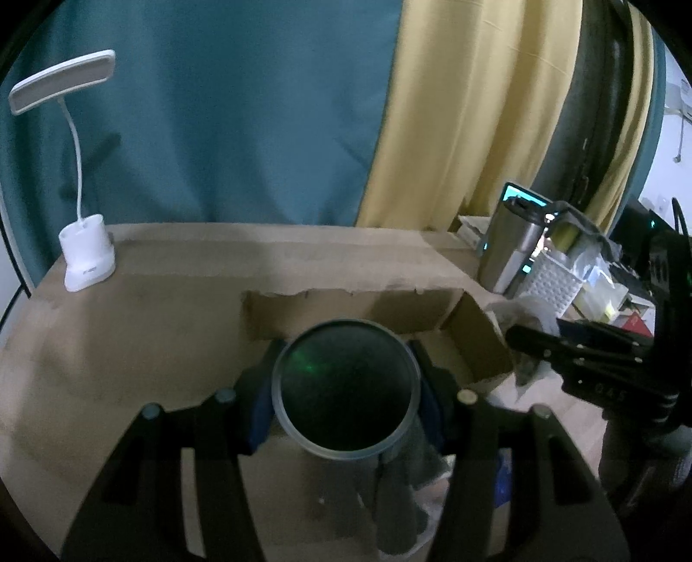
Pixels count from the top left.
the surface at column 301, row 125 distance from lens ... 36.3 centimetres
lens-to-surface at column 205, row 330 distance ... 26.8 centimetres
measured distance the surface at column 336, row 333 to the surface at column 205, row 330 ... 23.3 centimetres
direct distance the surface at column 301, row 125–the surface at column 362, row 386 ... 40.1 centimetres
